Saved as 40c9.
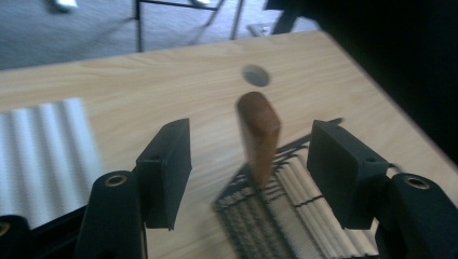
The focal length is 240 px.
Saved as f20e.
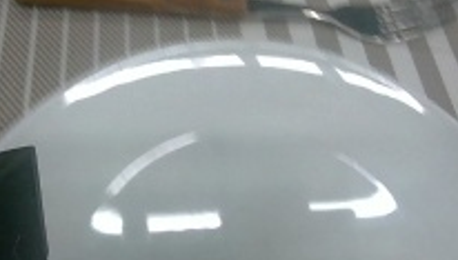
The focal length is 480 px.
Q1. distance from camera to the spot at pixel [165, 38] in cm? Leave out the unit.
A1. 21.2

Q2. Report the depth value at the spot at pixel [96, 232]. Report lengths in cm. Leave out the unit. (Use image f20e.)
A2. 15.9

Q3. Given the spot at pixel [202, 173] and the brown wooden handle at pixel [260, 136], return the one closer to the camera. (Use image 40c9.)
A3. brown wooden handle at pixel [260, 136]

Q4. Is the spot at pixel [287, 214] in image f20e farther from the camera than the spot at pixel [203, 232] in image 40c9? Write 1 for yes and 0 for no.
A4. 0

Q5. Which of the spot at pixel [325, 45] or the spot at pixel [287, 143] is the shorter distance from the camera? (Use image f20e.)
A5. spot at pixel [287, 143]

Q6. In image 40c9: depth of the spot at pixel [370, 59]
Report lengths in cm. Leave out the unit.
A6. 120.5

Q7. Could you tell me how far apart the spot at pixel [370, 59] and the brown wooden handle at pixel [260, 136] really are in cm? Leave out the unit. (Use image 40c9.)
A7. 139.3

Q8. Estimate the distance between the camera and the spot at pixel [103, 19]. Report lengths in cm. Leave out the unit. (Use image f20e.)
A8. 21.3

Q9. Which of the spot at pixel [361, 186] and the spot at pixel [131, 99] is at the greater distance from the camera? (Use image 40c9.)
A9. spot at pixel [131, 99]

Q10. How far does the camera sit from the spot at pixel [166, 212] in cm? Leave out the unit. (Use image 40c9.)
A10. 7.5

